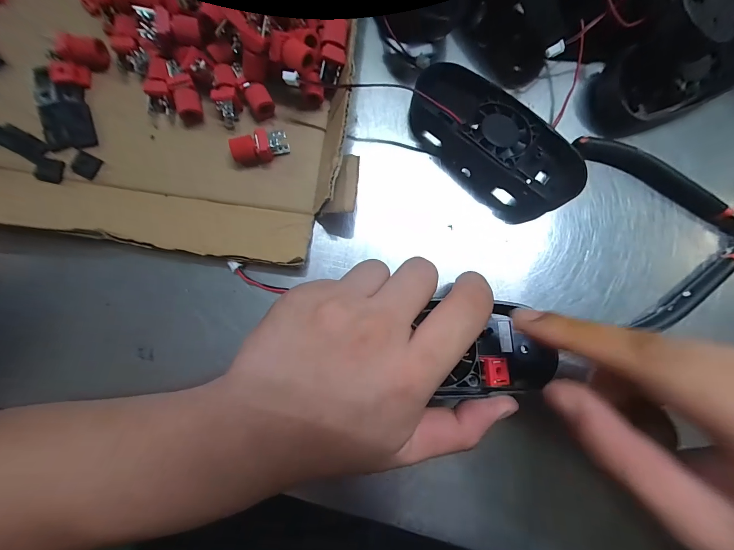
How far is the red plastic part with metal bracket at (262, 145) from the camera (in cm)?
19.6
